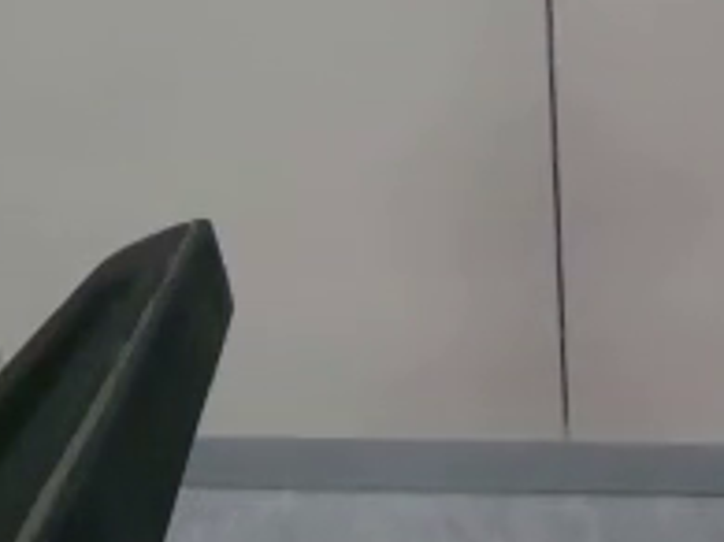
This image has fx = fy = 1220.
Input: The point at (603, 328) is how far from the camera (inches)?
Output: 33.0 inches
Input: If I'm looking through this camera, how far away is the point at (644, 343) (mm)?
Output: 838 millimetres
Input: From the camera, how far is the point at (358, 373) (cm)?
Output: 89.7 centimetres
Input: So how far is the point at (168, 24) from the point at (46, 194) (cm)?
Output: 16.2 centimetres
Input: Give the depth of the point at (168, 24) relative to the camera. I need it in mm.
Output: 744 millimetres
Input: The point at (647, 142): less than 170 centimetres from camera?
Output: Yes
